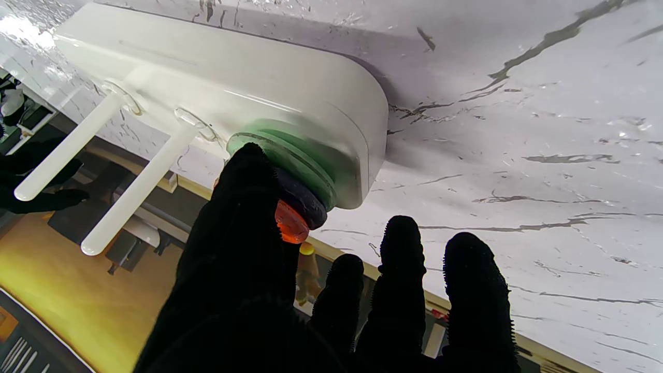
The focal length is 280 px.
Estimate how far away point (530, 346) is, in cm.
53.1
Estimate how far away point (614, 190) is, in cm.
10.5
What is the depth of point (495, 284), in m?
0.116
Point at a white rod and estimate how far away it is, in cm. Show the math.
Position in the image: (97, 240)
Edges: (85, 254), (192, 126)
Span in pixels = sqrt((192 - 85)^2 + (254 - 126)^2) = 167 px
True span: about 8.5 cm
Depth = focal length * true span / span in pixels = 280 * 8.5 / 167 = 14.3 cm
